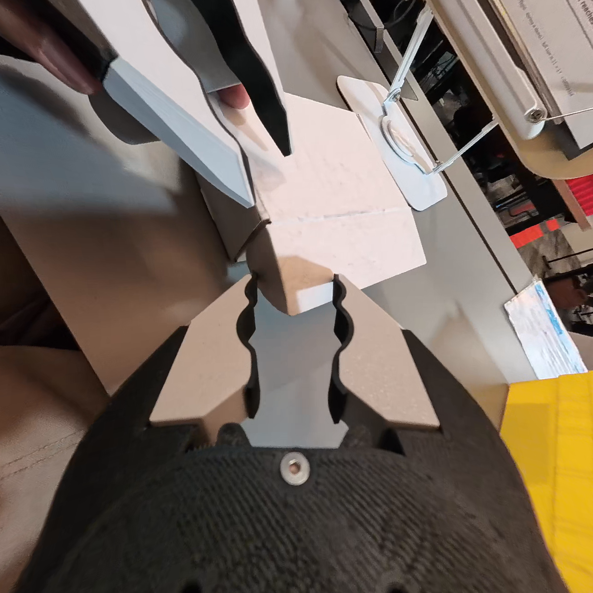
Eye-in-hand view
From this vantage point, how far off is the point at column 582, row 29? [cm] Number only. 21.0
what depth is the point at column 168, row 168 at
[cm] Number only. 17.0
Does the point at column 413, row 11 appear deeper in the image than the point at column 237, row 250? yep
